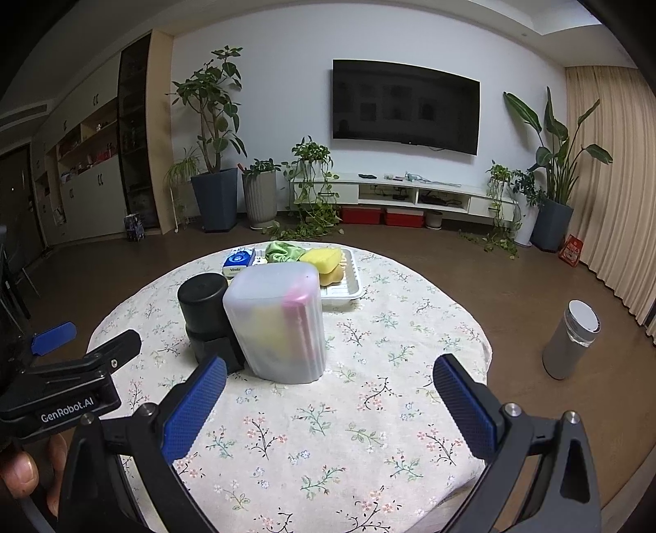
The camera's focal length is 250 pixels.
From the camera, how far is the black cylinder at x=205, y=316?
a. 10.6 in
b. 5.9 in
a. 10.6 in
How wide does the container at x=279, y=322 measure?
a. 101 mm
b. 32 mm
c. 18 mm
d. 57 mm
a. 101 mm
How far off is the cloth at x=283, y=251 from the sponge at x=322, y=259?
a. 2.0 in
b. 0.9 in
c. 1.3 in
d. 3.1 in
d. 3.1 in
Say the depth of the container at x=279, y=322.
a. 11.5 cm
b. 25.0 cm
b. 25.0 cm
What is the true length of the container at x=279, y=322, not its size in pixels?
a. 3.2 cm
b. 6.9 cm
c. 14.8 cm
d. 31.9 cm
c. 14.8 cm
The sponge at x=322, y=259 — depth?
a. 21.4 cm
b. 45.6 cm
b. 45.6 cm
